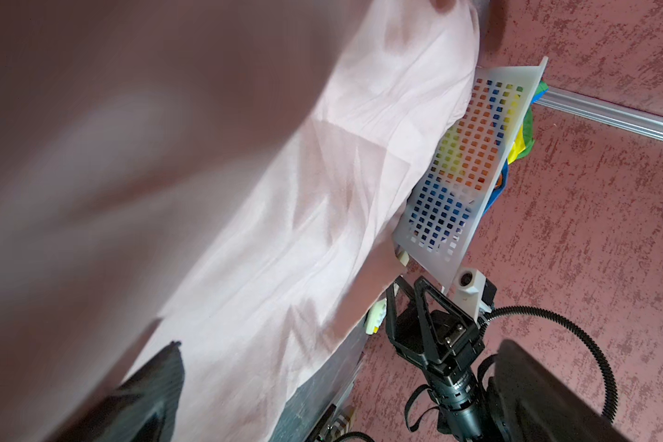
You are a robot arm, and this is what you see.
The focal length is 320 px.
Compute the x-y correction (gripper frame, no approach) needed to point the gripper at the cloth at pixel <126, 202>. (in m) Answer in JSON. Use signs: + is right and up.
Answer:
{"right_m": -0.060, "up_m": 0.042}
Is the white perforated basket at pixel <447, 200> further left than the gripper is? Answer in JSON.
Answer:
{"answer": false}
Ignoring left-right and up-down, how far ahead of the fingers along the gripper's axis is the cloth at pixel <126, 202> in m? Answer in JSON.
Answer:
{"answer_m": 0.017}
